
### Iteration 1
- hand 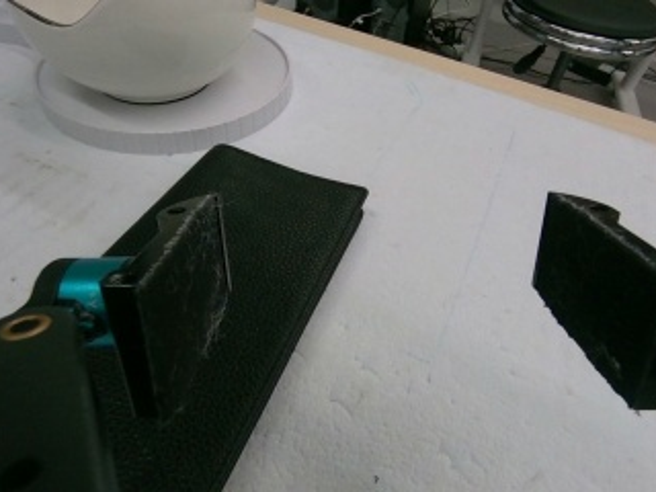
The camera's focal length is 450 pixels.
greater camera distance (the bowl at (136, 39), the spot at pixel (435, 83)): The spot at pixel (435, 83)
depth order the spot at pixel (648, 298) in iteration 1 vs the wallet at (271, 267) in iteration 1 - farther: The wallet at (271, 267) in iteration 1
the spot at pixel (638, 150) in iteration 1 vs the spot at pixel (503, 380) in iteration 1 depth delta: 12.4 centimeters

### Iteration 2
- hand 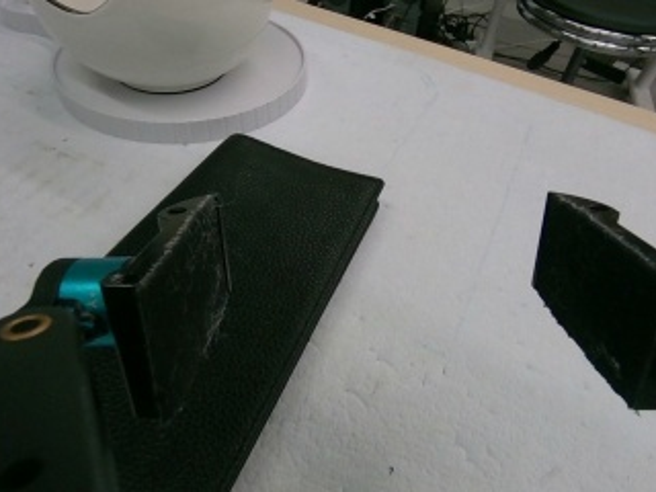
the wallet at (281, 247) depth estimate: 20.0 centimeters
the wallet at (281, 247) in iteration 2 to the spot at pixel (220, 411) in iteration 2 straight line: 7.4 centimeters

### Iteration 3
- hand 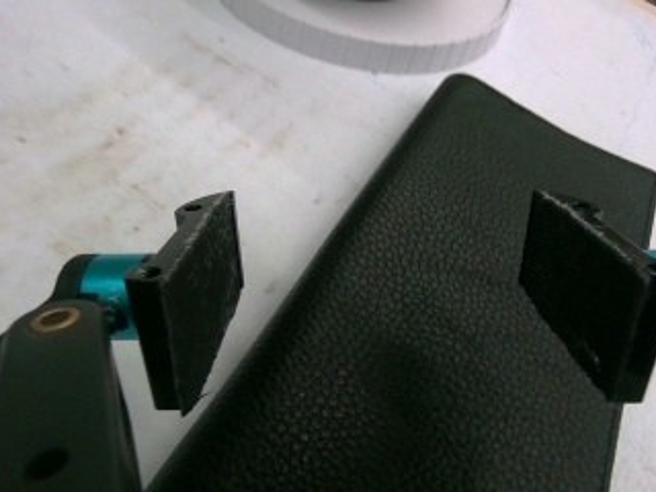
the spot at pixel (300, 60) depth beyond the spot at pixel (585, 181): 3.5 centimeters

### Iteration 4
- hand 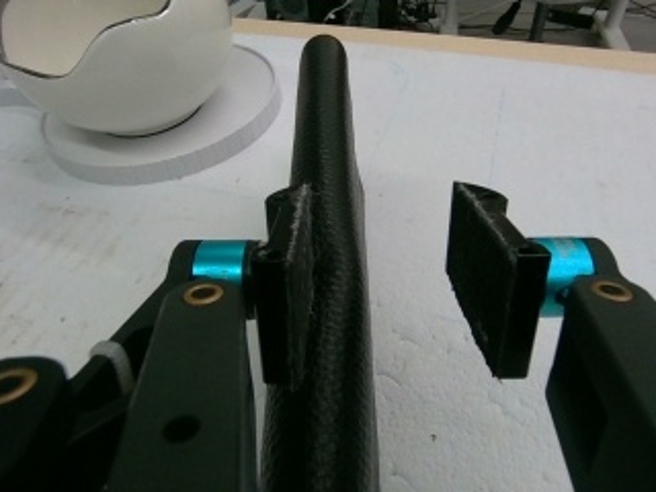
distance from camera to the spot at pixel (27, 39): 27.6 centimeters
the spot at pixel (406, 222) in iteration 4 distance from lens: 23.9 centimeters
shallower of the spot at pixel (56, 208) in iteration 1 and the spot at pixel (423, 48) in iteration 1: The spot at pixel (56, 208) in iteration 1

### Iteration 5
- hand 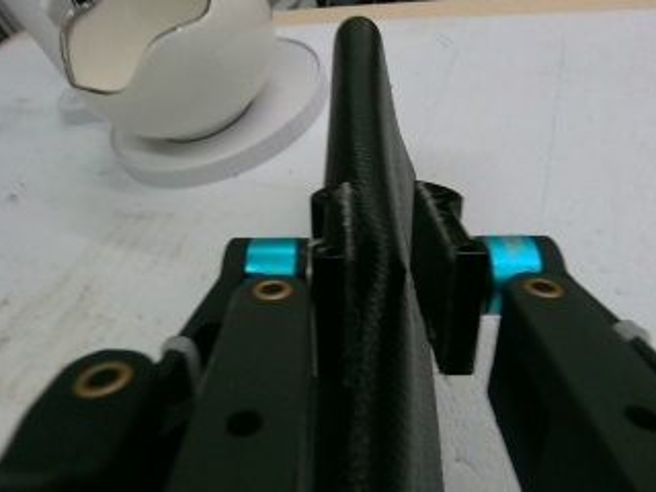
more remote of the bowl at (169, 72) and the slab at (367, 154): The bowl
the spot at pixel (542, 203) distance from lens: 21.4 centimeters
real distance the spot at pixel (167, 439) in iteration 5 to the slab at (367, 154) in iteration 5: 8.9 centimeters
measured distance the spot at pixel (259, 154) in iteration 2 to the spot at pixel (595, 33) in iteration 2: 83.9 centimeters
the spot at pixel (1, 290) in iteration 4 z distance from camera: 23.4 centimeters
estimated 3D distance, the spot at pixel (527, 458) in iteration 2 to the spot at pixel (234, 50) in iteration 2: 25.3 centimeters
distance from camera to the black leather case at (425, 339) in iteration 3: 11.8 centimeters
